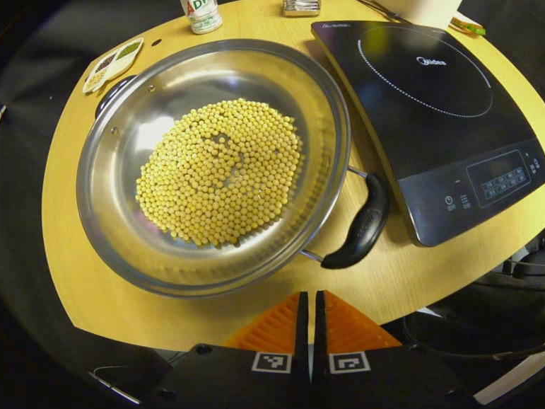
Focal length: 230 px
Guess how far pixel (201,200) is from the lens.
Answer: Maybe 22.0 centimetres.
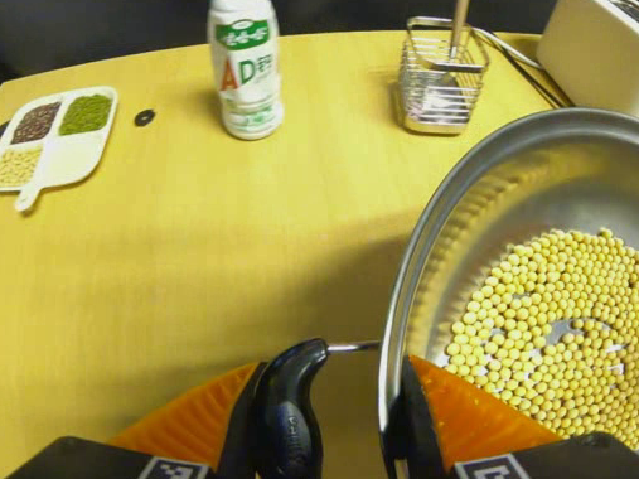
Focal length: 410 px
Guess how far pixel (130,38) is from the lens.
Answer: Maybe 49.7 centimetres.
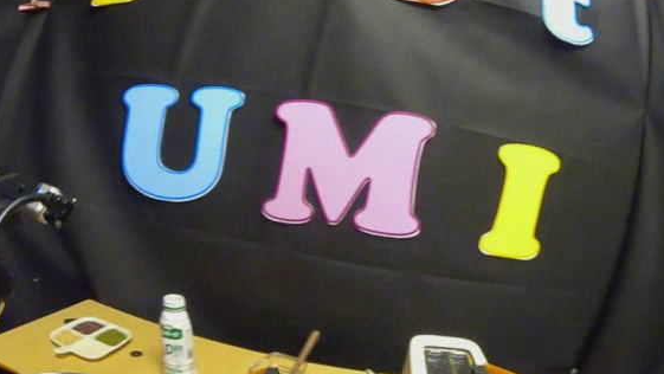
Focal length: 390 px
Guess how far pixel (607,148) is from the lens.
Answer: Maybe 80.2 centimetres.
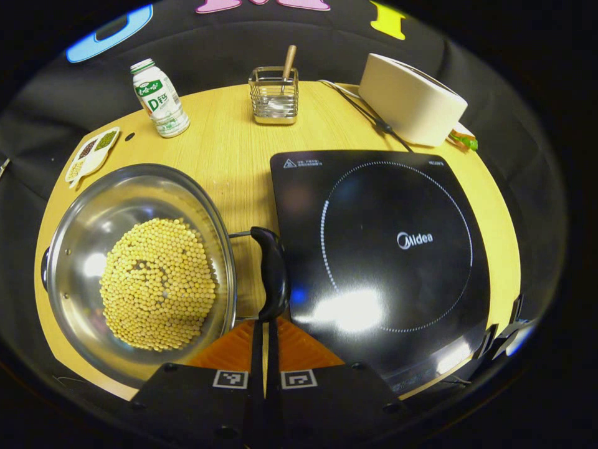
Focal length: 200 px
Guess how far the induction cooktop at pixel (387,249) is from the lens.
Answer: Maybe 16.5 centimetres.
